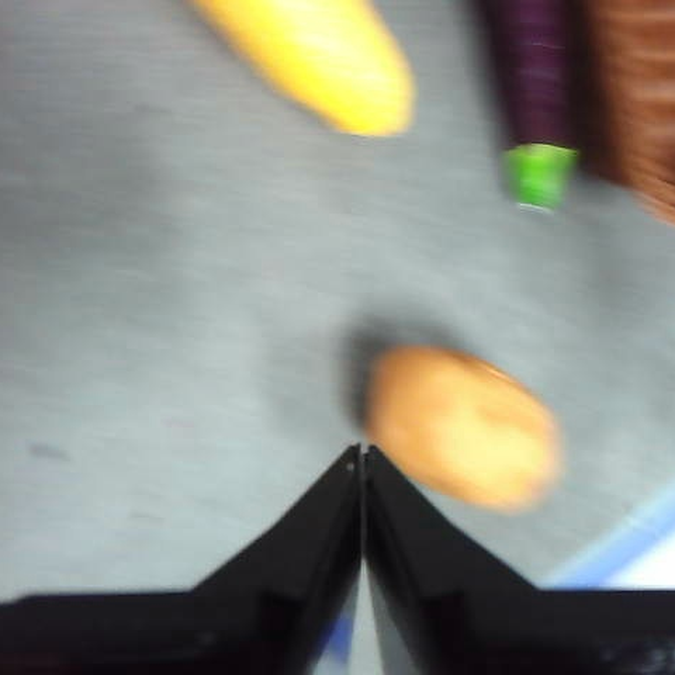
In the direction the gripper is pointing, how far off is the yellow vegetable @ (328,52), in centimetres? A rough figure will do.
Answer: It's 14 centimetres.
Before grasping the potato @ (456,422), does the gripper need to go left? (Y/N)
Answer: N.
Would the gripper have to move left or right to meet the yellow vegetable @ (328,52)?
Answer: My answer: left.
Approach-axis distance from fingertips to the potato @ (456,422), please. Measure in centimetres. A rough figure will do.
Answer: 9 centimetres more.
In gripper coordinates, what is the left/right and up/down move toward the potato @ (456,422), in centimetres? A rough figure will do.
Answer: Shift 3 centimetres right and 4 centimetres down.
